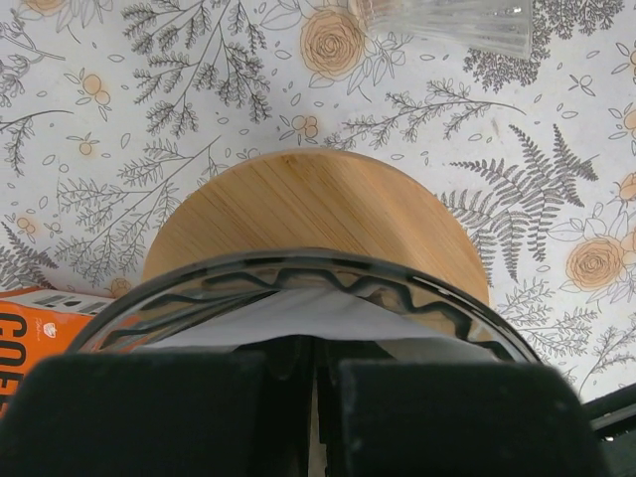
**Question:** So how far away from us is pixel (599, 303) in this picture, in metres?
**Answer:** The camera is 0.284 m from pixel (599, 303).

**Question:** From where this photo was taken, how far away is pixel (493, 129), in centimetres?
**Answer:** It's roughly 25.0 cm from the lens.

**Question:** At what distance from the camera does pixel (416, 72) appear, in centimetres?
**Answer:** Roughly 24.1 cm from the viewpoint.

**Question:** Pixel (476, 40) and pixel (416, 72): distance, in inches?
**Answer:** 1.6 in or so.

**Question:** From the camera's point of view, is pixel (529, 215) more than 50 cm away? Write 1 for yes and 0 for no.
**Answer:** 0

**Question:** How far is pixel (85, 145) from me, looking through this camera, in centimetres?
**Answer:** I'd estimate 26.3 cm.

